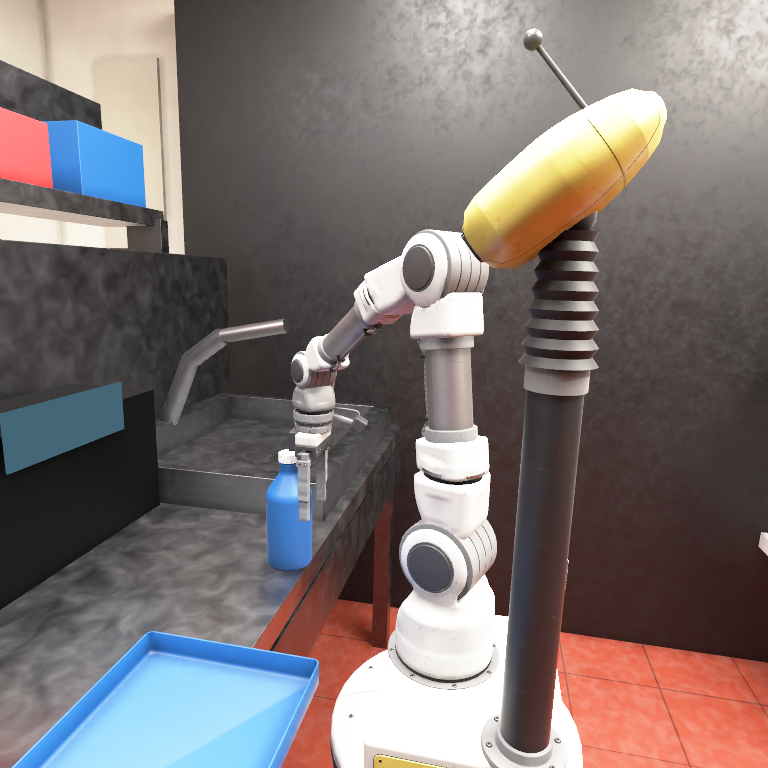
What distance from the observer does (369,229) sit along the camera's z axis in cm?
214.5

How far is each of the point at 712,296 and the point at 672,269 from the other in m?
0.169

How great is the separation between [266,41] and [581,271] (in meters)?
2.130

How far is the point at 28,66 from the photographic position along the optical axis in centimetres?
251.5

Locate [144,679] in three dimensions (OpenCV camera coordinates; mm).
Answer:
(-323, 398, 734)

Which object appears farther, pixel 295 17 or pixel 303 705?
pixel 295 17

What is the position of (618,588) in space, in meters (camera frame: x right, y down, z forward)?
(0.949, 0.828, 2.205)

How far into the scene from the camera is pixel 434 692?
66.2 cm

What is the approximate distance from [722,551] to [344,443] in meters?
1.603

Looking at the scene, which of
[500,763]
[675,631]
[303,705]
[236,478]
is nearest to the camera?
[500,763]

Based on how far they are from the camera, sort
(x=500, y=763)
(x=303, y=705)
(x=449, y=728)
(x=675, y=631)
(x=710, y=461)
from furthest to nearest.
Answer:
(x=675, y=631) → (x=710, y=461) → (x=303, y=705) → (x=449, y=728) → (x=500, y=763)

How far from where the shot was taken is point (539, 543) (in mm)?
514

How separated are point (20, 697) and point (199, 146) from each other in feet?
6.793

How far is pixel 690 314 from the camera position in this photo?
1.966m

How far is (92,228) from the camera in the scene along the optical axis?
8.929ft

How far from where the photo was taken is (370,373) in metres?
2.252

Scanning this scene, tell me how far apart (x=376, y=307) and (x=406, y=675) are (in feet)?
1.553

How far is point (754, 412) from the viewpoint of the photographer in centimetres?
198.2

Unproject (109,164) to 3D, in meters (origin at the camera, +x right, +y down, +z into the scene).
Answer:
(-0.771, -0.616, 1.529)

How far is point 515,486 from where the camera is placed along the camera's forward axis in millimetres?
2214

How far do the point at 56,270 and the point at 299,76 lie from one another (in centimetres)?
130.1
